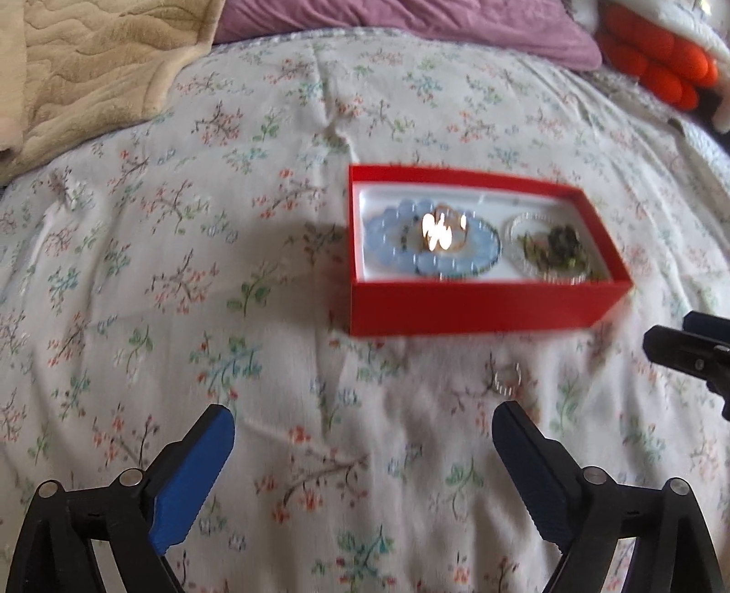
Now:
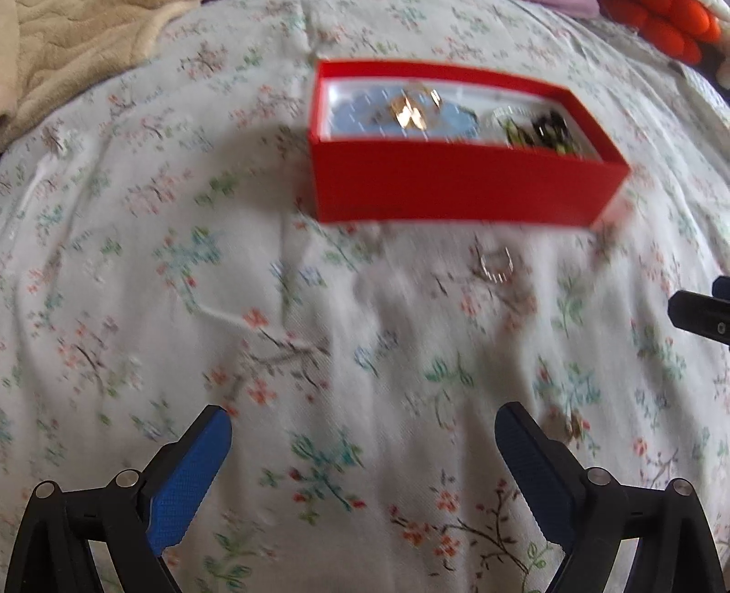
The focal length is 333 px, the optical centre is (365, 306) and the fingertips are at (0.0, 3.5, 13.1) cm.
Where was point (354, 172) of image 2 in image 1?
[389, 305]
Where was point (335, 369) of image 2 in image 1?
[371, 480]
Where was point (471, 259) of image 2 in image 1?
[486, 374]
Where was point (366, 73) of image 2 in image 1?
[394, 178]
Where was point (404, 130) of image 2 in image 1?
[433, 255]
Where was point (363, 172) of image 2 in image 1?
[397, 305]
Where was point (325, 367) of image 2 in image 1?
[364, 480]
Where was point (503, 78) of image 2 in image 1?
[522, 182]
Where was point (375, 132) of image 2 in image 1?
[406, 260]
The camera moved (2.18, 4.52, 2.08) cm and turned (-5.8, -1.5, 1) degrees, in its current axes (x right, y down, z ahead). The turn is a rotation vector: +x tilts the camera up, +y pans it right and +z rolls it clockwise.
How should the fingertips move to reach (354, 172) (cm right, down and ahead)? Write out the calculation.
Same point in image 1: (389, 305)
Lens distortion: too large to triangulate
Estimated depth ≈ 14.6 cm
Right of the camera ≈ -0.5 cm
Down from the camera ≈ -6.2 cm
From the fingertips = (right, down, depth) - fingertips = (-0.5, -6.2, 14.6) - (0.0, 3.5, 13.1) = (-0.5, -9.7, 1.5) cm
Is that point where the fingertips would close? no
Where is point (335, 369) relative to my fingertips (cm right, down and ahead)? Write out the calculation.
Same point in image 1: (371, 480)
Lens distortion: too large to triangulate
Estimated depth ≈ 14.2 cm
Right of the camera = (x - centre x) · depth / focal length = (335 - 365) · 14.2 / 333 = -1.3 cm
Down from the camera = (y - centre y) · depth / focal length = (369 - 306) · 14.2 / 333 = 2.7 cm
From the fingertips = (right, down, depth) - fingertips = (-1.3, 2.7, 14.2) - (0.0, 3.5, 13.1) = (-1.3, -0.8, 1.1) cm
Is that point where the fingertips would close? maybe
